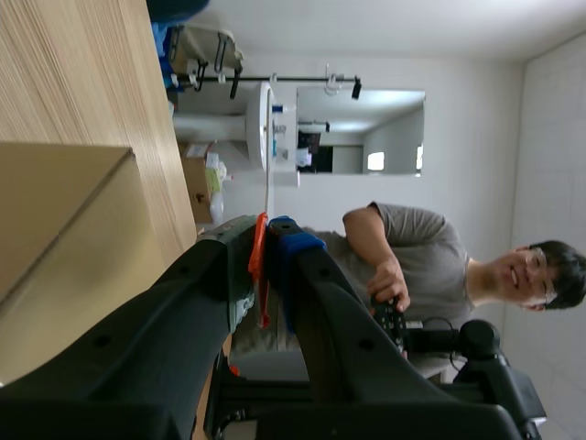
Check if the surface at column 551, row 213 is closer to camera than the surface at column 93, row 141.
no
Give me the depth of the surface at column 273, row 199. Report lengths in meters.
2.48 meters
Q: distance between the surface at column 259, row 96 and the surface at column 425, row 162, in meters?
1.18 meters
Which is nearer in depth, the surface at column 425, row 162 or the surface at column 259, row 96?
the surface at column 259, row 96
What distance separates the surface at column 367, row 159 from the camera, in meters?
2.62 meters
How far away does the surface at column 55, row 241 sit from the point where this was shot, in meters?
0.11 meters
